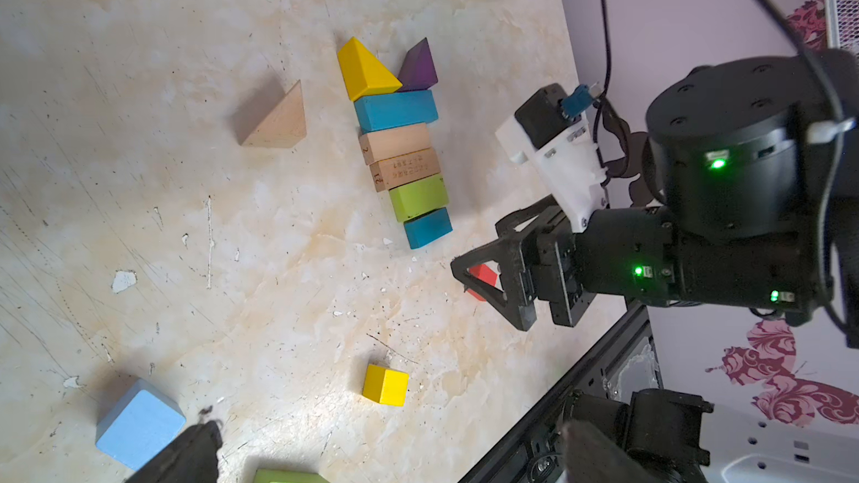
**How far is the fingertip position from the light blue block @ x=140, y=426 (cm)?**
16.5 cm.

**What's the fingertip-to-target distance if the target is the yellow wooden cube @ x=386, y=383 (cm)?**
20.6 cm.

